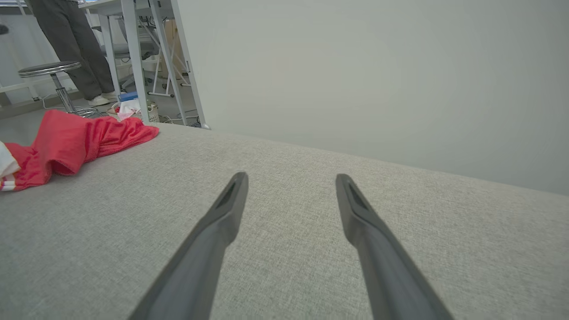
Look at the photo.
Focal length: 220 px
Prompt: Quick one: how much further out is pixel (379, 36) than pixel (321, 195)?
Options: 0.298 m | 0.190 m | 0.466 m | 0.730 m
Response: 0.190 m

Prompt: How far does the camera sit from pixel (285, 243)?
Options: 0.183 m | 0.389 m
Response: 0.183 m

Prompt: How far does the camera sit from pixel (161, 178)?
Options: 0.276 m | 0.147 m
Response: 0.276 m

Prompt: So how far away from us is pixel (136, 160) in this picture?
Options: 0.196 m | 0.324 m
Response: 0.324 m

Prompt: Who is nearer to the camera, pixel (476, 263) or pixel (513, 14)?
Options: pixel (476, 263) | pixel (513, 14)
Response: pixel (476, 263)

